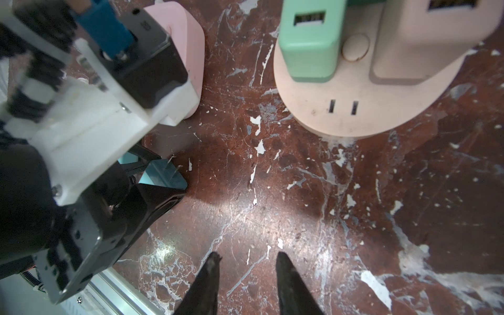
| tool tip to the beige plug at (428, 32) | 5 in. |
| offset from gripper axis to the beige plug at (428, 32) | Right by 3 in, up by 4 in. |
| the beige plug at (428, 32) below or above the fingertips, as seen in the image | Above. |
